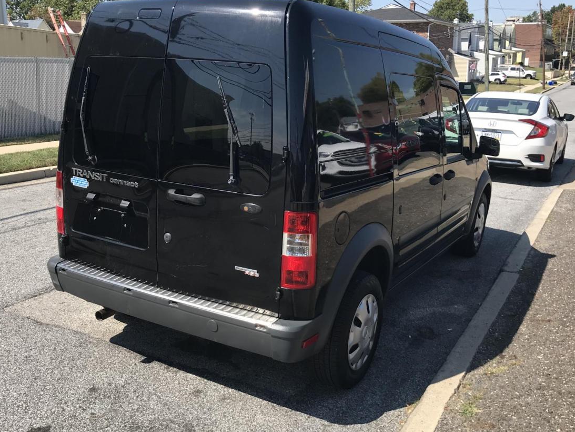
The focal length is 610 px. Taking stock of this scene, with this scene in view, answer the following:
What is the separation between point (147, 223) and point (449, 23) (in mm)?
65081

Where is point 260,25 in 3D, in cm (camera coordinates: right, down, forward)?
(-14, -100, 317)

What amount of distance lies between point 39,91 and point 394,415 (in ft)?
49.6

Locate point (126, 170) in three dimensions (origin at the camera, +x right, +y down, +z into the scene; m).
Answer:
(-0.97, -0.27, 3.65)

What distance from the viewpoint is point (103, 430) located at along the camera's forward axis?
10.7 ft

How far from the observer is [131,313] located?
3686 mm

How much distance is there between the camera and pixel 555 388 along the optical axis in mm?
3812

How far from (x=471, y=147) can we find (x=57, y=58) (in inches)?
548

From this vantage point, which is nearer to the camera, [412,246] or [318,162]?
[318,162]

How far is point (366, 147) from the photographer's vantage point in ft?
12.1

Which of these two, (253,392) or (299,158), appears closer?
(299,158)

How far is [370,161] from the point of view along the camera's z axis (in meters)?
3.73

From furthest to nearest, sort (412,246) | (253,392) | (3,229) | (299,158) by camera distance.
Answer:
(3,229), (412,246), (253,392), (299,158)

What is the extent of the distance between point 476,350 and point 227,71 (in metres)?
2.66

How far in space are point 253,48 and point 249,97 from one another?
0.84ft

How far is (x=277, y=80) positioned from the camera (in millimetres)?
3126

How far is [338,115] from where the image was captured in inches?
134

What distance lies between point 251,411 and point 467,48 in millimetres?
77475

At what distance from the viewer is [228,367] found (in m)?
4.01

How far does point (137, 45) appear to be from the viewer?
3.57 meters

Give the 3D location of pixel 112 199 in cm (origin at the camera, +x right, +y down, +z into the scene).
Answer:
(-109, -10, 378)

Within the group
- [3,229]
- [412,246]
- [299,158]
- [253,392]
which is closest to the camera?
[299,158]

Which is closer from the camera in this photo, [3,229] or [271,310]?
[271,310]
